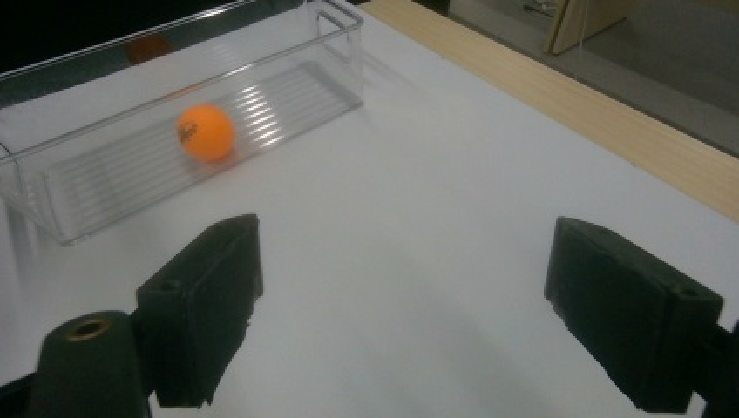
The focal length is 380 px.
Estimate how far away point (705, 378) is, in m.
0.063
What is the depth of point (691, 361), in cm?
6.5
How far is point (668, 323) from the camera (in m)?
0.064
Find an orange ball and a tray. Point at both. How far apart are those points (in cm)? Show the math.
Orange ball: pixel (206, 131), depth ≈ 26.6 cm
Tray: pixel (82, 178), depth ≈ 28.9 cm
Gap in the image plane ≈ 11.1 cm
Depth gap = 28.9 - 26.6 = 2.3 cm
Straight-line distance = sqrt(gap in the image plane^2 + depth gap^2) = sqrt(11.1^2 + 2.3^2) = 11.3 cm
